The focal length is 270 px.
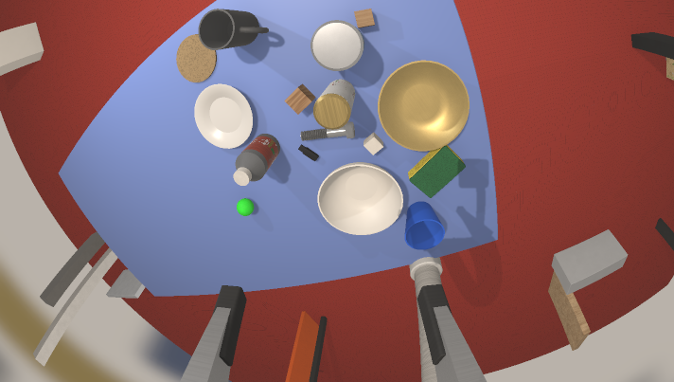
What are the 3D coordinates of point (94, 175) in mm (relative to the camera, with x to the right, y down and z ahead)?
(-863, -47, 672)

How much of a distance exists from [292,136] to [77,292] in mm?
2661

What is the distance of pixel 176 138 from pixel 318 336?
6.683ft

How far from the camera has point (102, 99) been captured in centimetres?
129.3

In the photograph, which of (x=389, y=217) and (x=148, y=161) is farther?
(x=148, y=161)

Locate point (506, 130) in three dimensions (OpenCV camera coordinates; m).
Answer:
(0.878, -0.308, 1.164)

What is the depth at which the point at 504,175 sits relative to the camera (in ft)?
4.28

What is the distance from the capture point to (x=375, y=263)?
0.70 metres

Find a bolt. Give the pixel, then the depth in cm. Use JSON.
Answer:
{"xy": [328, 133], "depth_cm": 48.9}

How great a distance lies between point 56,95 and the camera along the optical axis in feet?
4.22

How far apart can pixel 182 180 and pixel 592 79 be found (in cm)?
193.1

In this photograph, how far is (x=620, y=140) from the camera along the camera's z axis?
1.03 metres

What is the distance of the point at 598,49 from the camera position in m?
0.80

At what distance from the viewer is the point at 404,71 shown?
41.2 centimetres

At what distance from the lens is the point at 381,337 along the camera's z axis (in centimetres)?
237.6

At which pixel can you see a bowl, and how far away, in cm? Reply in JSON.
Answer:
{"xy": [423, 105], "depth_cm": 45.9}

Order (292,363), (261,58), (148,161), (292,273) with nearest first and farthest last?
(261,58)
(148,161)
(292,273)
(292,363)

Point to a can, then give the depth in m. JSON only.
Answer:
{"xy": [334, 104], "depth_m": 0.350}

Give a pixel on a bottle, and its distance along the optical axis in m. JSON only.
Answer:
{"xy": [256, 159], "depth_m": 0.452}

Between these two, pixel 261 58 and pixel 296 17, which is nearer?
pixel 296 17

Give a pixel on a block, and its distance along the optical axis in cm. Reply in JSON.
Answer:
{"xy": [299, 99], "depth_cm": 44.8}

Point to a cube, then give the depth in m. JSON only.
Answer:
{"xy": [364, 18], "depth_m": 0.367}

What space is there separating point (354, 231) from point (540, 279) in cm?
217.7
